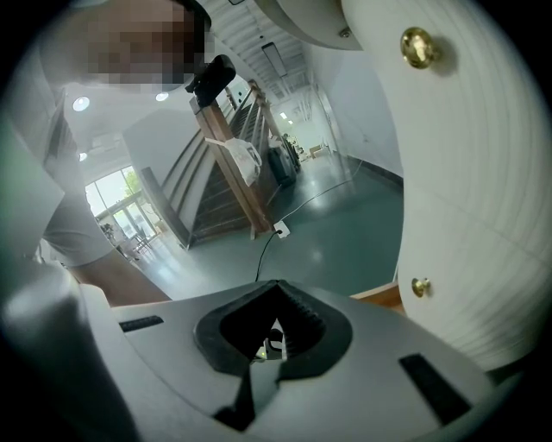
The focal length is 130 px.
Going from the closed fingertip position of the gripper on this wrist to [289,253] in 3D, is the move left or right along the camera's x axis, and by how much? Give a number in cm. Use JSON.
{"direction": "right", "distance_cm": 8.1}

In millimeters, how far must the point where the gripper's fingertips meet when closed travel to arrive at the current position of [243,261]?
916

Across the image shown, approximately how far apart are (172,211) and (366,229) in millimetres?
2227

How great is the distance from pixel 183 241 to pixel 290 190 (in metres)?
1.802

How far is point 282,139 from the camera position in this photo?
2381 millimetres

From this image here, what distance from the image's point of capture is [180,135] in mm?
1921

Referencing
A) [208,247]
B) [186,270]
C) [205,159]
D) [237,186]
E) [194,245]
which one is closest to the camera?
[237,186]

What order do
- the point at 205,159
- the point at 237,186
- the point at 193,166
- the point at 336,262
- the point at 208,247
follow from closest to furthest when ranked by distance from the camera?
the point at 336,262, the point at 237,186, the point at 208,247, the point at 193,166, the point at 205,159

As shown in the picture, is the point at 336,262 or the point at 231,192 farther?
the point at 231,192

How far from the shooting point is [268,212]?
116.9 centimetres

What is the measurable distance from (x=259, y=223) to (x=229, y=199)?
77.4 centimetres

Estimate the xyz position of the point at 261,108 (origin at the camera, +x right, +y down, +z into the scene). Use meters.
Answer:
(-0.332, -2.258, 2.205)

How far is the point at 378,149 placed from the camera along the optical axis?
1047mm

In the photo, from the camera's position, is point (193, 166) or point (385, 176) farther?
point (193, 166)

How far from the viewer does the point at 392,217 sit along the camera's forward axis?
2.174 ft

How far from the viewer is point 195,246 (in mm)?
1616

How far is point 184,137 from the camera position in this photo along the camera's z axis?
198.9 centimetres

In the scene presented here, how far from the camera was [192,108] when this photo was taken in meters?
0.724

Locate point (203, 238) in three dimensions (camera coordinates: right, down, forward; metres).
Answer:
(-1.090, 0.300, 1.737)

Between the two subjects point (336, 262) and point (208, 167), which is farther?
point (208, 167)

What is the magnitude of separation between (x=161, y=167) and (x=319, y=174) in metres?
2.613

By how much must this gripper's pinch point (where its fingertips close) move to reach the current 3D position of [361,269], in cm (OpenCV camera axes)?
(39.2, 18.4, 40.9)

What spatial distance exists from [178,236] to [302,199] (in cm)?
178.2

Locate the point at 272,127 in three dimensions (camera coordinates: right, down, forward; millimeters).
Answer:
(-104, -1911, 2420)

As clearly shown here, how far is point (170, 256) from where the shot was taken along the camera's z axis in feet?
5.566

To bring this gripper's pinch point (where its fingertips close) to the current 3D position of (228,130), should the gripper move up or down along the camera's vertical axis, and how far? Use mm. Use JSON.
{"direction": "up", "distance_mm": 737}

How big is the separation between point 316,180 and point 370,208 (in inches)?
47.91
